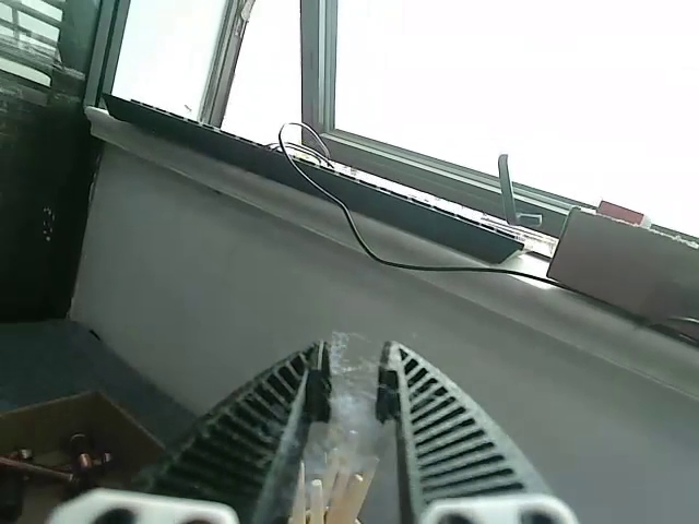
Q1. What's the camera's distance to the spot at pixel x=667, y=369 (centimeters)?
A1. 29.5

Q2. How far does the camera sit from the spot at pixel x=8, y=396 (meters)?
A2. 0.462

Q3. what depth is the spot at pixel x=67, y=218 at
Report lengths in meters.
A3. 0.600

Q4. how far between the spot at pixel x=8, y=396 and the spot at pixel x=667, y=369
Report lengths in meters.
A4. 0.546

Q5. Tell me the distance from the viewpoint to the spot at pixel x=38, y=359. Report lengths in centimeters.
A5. 53.4

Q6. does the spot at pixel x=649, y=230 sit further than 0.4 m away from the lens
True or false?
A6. false

